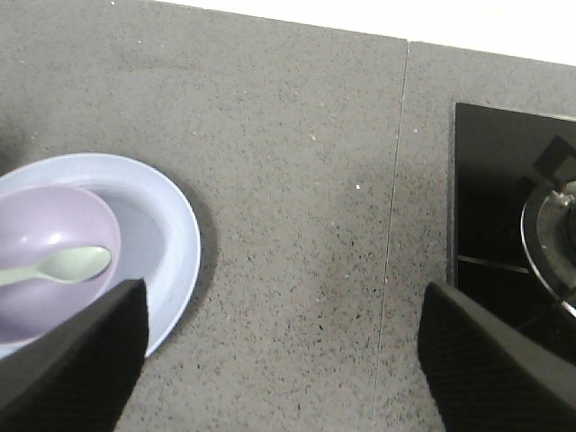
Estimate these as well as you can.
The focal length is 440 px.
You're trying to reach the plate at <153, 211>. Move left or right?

The plate at <153, 211>? left.

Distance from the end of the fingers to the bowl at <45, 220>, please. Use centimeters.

Around 35.3 centimeters to the bowl at <45, 220>.

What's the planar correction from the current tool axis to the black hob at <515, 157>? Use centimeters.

The gripper should go 24.5 centimeters to the right and 5.7 centimeters down.

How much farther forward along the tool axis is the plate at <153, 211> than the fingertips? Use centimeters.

28.8 centimeters or so.

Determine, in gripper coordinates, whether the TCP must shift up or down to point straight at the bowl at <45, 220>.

In gripper coordinates, pointing straight at the bowl at <45, 220> requires the gripper to move down.

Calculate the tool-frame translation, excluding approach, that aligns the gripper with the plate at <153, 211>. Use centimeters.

To line the gripper up with the plate at <153, 211> in its own frame, it should move 12.4 centimeters to the left and 8.8 centimeters down.

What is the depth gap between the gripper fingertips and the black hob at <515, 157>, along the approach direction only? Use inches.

The black hob at <515, 157> is 14.1 inches ahead.

